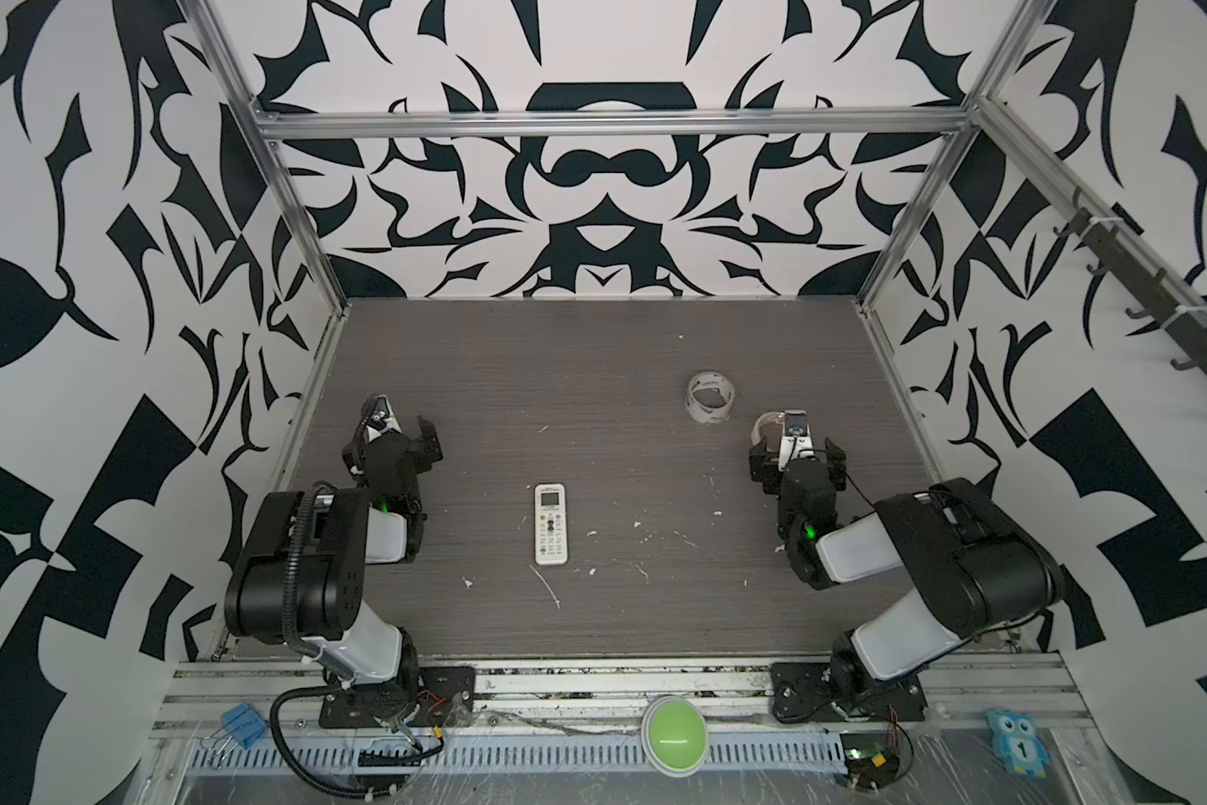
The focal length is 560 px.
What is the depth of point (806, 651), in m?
0.794
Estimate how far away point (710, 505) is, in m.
0.940
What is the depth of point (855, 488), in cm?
83.1
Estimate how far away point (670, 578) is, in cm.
85.8
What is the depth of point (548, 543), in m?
0.869
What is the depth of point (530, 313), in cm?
123.5
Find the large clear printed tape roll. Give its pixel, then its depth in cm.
(702, 414), 100.8 cm
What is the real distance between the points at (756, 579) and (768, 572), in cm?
2.4
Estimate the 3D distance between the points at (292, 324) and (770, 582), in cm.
98.1
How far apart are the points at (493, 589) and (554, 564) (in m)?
0.100
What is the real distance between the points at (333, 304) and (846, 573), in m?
1.105
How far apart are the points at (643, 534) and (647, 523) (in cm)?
2.0
